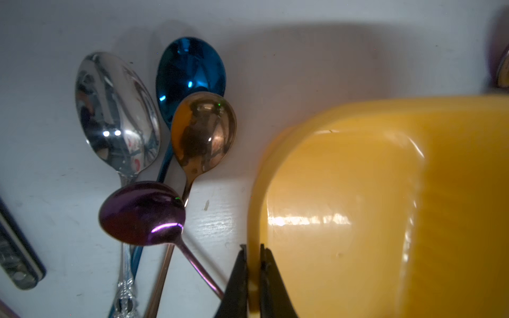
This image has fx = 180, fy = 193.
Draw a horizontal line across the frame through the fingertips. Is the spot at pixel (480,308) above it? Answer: No.
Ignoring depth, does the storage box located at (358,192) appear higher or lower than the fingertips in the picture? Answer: In the picture, the storage box located at (358,192) appears higher than the fingertips.
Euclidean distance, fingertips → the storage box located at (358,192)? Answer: The straight-line distance between the gripper tips and the storage box located at (358,192) is 10.3 cm.
